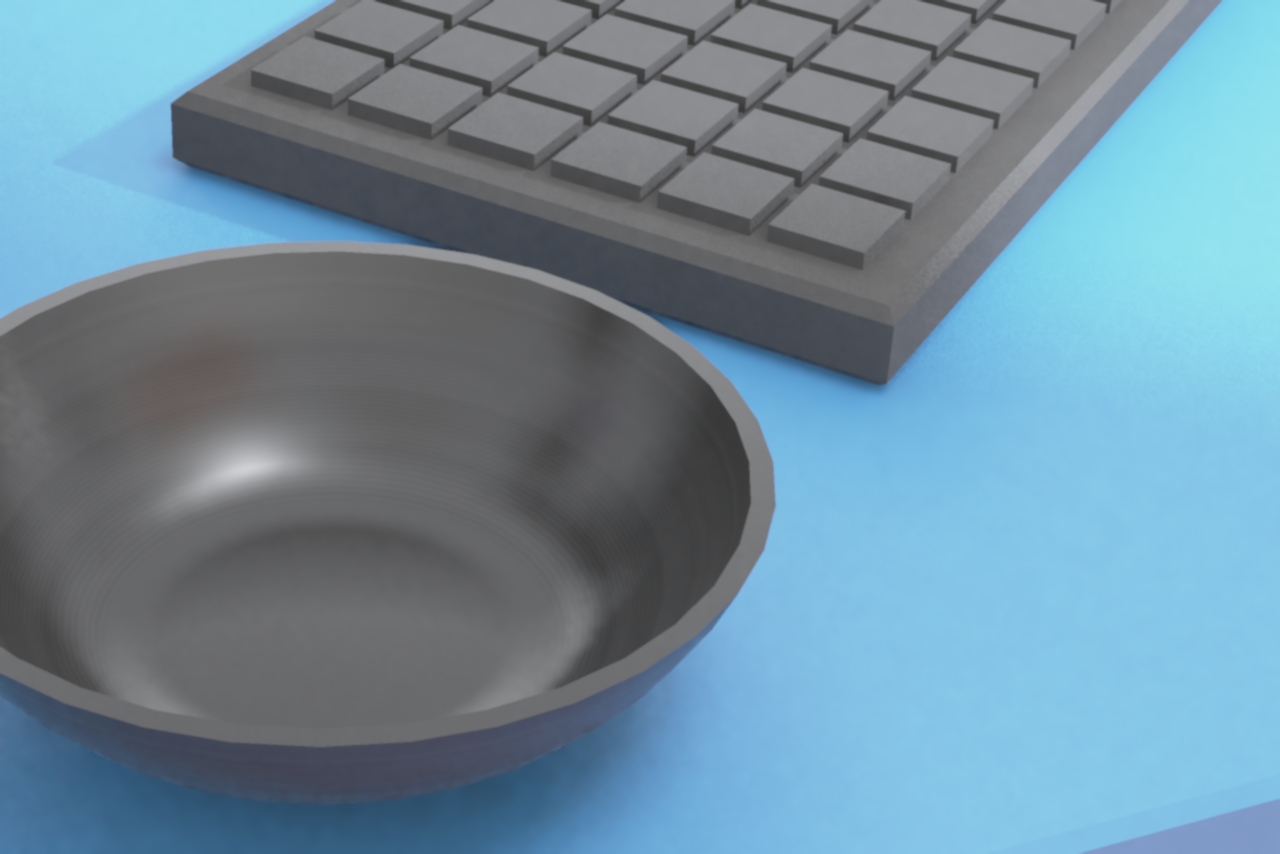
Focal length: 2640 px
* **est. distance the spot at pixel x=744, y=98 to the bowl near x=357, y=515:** 122 mm
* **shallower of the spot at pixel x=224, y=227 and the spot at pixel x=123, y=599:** the spot at pixel x=123, y=599
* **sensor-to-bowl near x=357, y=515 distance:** 355 mm
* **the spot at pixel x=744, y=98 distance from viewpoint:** 440 mm
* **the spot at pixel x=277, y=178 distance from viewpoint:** 433 mm
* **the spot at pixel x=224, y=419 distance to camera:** 358 mm
